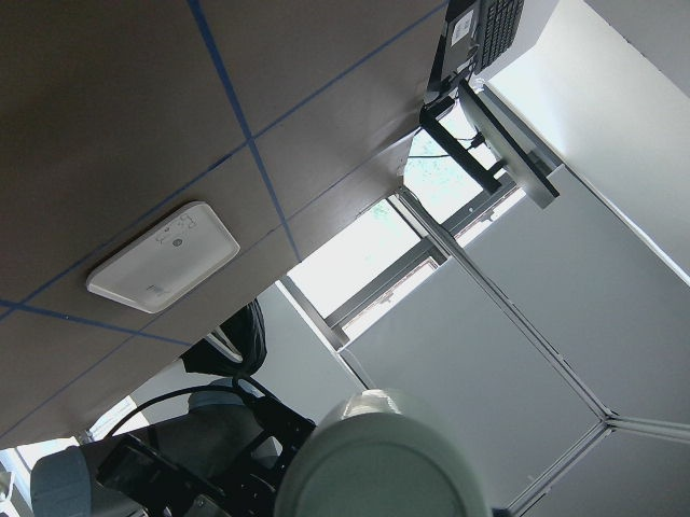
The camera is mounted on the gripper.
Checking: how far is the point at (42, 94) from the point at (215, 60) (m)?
About 0.183 m

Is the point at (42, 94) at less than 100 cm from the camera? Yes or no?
Yes

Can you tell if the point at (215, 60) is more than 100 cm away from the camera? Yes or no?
No

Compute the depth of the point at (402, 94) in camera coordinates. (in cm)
About 98.9 cm

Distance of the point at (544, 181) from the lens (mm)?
About 1023 mm

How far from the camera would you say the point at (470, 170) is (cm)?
About 130.8 cm

